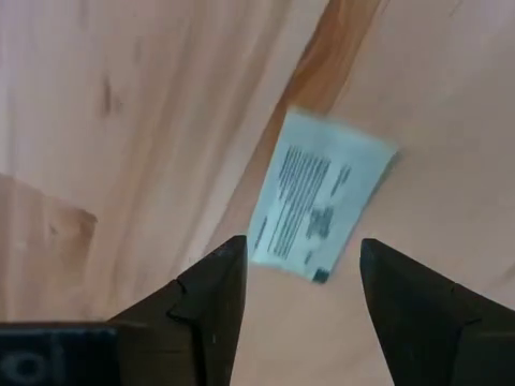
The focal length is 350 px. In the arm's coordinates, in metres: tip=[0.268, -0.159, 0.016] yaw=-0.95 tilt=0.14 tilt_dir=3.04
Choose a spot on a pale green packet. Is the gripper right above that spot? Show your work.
Pale green packet: at (330, 161)
Going straight down, the gripper lands at: (310, 206)
Offset right in the image ~ 0.007 m
Offset up in the image ~ 0.020 m
Image right, in the arm's axes = (cos(yaw), sin(yaw)) = (cos(-0.95), sin(-0.95)) = (0.582, -0.813)
Image up, in the arm's axes = (-sin(yaw), cos(yaw)) = (0.813, 0.582)
Move = offset right * image right + offset up * image up = 0.007 * (0.582, -0.813) + 0.020 * (0.813, 0.582) = (0.020, 0.006) m
Goal = tip + move = (0.268, -0.159) + (0.020, 0.006) = (0.288, -0.153) m
Length of the move = sqrt(0.020**2 + 0.006**2) = 0.021 m
Lined up (within 0.02 m)? 0.021 >= 0.02, so no
